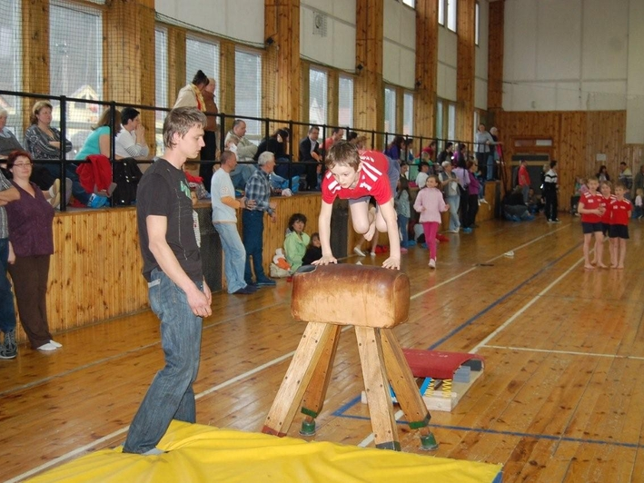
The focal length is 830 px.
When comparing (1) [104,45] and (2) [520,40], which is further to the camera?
(2) [520,40]

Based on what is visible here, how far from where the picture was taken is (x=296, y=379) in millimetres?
4995

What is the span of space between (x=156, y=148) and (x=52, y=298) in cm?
420

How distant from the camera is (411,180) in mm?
19808

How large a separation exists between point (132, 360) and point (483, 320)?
4.22 meters

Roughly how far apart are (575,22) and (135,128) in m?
24.7

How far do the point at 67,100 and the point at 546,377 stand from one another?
543 centimetres

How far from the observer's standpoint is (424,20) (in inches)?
980

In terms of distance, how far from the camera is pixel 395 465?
4322 millimetres

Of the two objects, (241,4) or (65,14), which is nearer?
(65,14)

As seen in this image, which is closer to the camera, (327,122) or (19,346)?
(19,346)

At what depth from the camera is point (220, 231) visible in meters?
10.9

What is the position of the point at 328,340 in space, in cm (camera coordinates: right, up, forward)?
(4, -62, 527)

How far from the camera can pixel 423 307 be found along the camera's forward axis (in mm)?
10428

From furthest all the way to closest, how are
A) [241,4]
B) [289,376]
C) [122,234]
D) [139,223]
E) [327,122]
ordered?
[327,122] → [241,4] → [122,234] → [289,376] → [139,223]

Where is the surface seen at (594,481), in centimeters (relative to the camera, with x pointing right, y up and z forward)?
(154, -136, 472)

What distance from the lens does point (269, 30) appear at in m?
15.7

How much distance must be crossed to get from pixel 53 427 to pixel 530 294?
7.67 meters

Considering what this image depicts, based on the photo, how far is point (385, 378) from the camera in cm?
486

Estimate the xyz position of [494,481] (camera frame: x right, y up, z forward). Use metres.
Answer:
(0.87, -1.21, 4.20)

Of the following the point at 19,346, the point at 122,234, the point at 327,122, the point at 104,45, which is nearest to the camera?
the point at 19,346

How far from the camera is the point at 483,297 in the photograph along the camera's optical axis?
11.3 meters

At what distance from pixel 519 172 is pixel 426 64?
5353 mm
